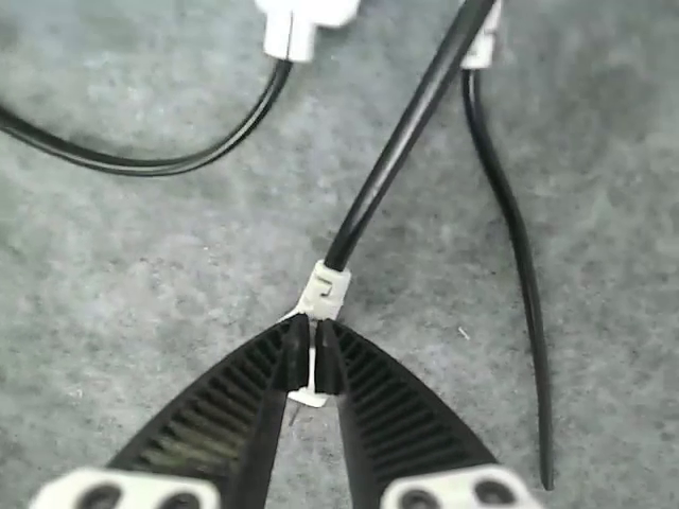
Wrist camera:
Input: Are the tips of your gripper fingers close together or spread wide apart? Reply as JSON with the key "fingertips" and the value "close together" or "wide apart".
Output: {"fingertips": "close together"}
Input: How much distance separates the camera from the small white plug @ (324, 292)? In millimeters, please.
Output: Depth: 123 mm.
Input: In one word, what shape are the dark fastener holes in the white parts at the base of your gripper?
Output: Round
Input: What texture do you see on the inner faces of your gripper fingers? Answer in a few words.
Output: Parallel raised ridges
